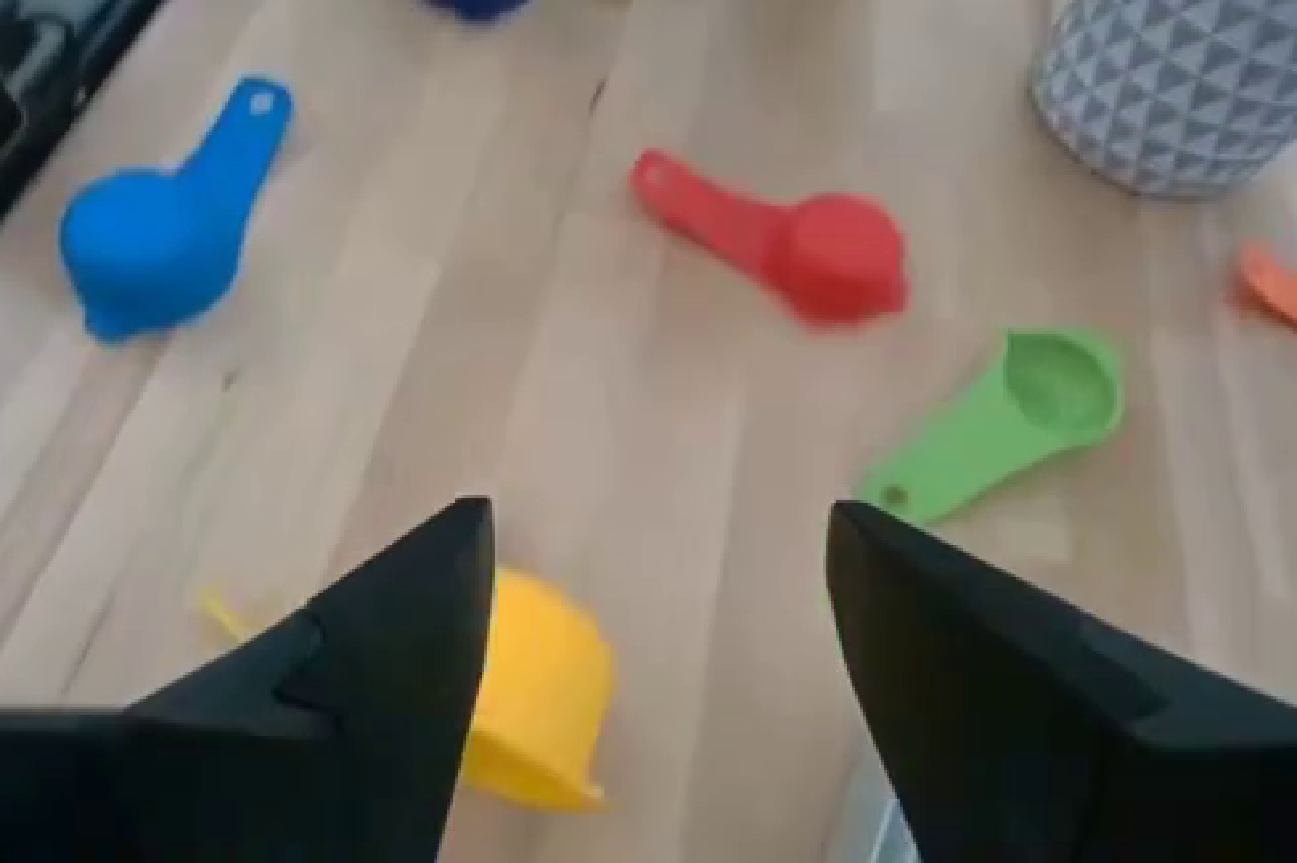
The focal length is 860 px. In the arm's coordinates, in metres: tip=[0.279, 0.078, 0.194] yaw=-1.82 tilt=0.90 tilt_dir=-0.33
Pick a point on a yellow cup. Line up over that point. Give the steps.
Yellow cup: at (543, 692)
Spot straight below the gripper: (572, 724)
Offset right in the image ≈ -0.008 m
Offset up in the image ≈ 0.007 m
Image right, in the arm's axes = (cos(yaw), sin(yaw)) = (cos(-1.82), sin(-1.82)) = (-0.247, -0.969)
Image up, in the arm's axes = (-sin(yaw), cos(yaw)) = (0.969, -0.247)
Move = offset right × image right + offset up × image up = -0.008 × (-0.247, -0.969) + 0.007 × (0.969, -0.247) = (0.009, 0.006) m
Target = tip + move = (0.279, 0.078) + (0.009, 0.006) = (0.288, 0.084) m
Distance to move = √(0.009² + 0.006²) = 0.011 m
Lined up to begin with (within 0.02 m)? 0.011 < 0.02, so yes
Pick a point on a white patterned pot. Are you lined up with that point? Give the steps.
White patterned pot: at (1213, 43)
Spot straight below the gripper: (572, 724)
Offset right in the image ≈ 0.285 m
Offset up in the image ≈ 0.290 m
Image right, in the arm's axes = (cos(yaw), sin(yaw)) = (cos(-1.82), sin(-1.82)) = (-0.247, -0.969)
Image up, in the arm's axes = (-sin(yaw), cos(yaw)) = (0.969, -0.247)
Move = offset right × image right + offset up × image up = 0.285 × (-0.247, -0.969) + 0.290 × (0.969, -0.247) = (0.211, -0.348) m
Target = tip + move = (0.279, 0.078) + (0.211, -0.348) = (0.490, -0.270) m
Distance to move = √(0.211² + (-0.348)²) = 0.407 m
Lined up (within 0.02 m)? 0.407 ≥ 0.02, so no
